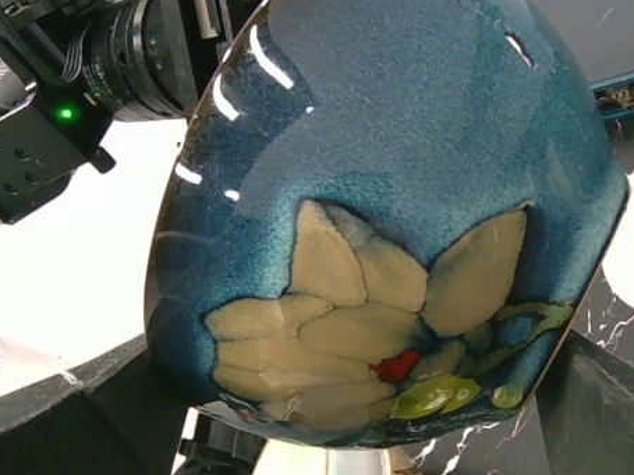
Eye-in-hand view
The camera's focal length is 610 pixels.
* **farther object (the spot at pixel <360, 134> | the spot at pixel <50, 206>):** spot at pixel <50, 206>
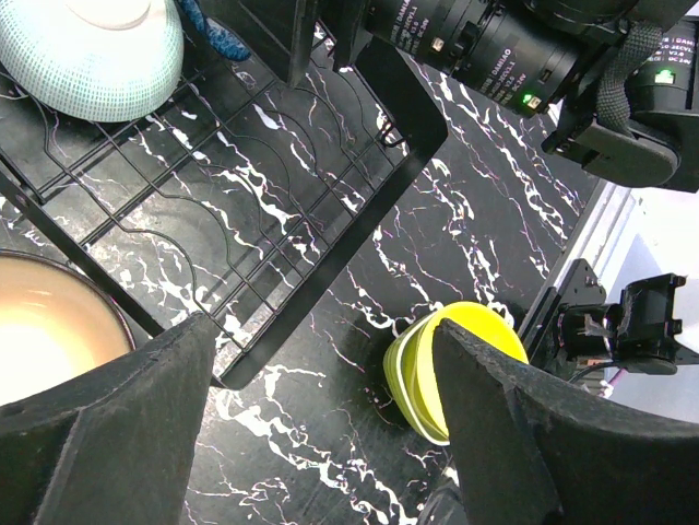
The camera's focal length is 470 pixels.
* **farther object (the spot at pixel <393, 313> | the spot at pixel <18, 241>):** spot at pixel <393, 313>
